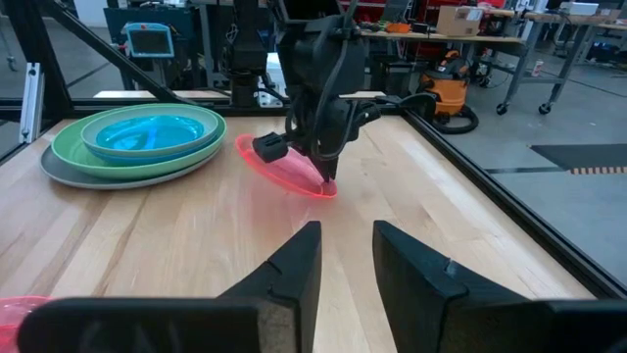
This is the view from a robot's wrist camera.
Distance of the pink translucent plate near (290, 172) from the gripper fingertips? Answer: Looks like 33.5 centimeters.
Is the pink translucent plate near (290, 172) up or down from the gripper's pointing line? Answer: It's down in the gripper's frame.
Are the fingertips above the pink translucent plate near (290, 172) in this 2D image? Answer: No.
